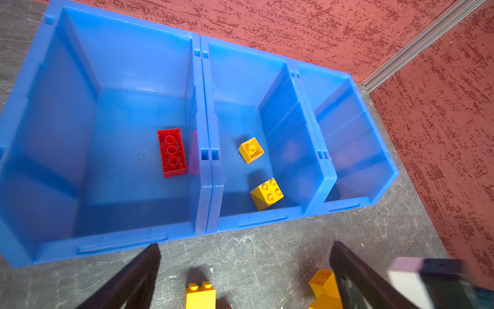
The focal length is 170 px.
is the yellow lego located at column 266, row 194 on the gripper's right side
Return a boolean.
True

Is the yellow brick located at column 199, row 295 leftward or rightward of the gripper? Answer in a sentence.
With the gripper as reference, the yellow brick located at column 199, row 295 sits to the left.

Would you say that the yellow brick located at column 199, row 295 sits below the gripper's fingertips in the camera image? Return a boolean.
True.

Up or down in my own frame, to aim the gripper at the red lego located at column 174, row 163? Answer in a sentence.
To aim directly at the red lego located at column 174, row 163, the end effector must shift, in its own frame, down.

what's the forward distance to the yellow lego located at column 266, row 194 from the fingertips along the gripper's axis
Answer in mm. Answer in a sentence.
The fingertips would draw level with the yellow lego located at column 266, row 194 after a forward move of 144 millimetres.

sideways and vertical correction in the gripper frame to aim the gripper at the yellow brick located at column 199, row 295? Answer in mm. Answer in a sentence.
Aligning the claw with the yellow brick located at column 199, row 295 in the gripper frame takes 49 millimetres left and 130 millimetres down.

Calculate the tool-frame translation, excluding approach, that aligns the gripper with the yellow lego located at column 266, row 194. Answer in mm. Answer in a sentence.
Aligning the claw with the yellow lego located at column 266, row 194 in the end effector's frame takes 35 millimetres right and 80 millimetres down.

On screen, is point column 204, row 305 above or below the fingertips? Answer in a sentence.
In the camera image, point column 204, row 305 is below the fingertips.

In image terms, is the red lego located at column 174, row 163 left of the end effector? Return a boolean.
True

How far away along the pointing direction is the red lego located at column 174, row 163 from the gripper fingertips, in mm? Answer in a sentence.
The red lego located at column 174, row 163 lies ahead of the gripper tips, along the gripper axis, by 161 millimetres.

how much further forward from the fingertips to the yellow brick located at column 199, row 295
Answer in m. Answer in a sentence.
In the gripper's forward direction, the gap from the tips to the yellow brick located at column 199, row 295 measures 0.045 metres.

